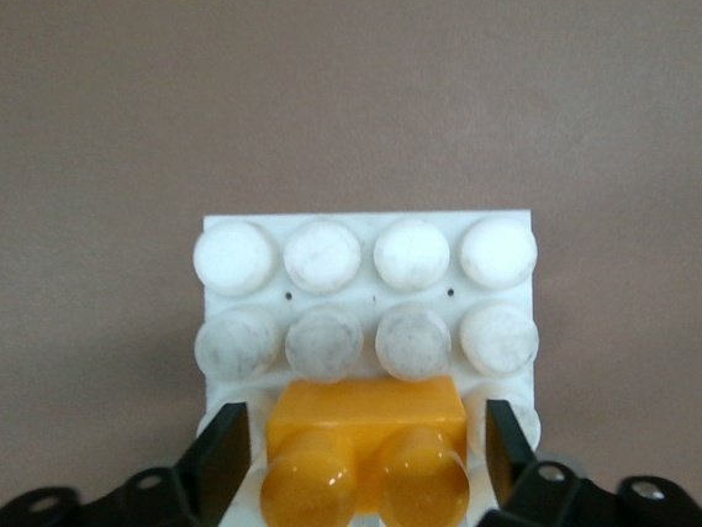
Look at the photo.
From the end effector fingertips to the yellow block at pixel [367, 453] it is 2.2 centimeters.
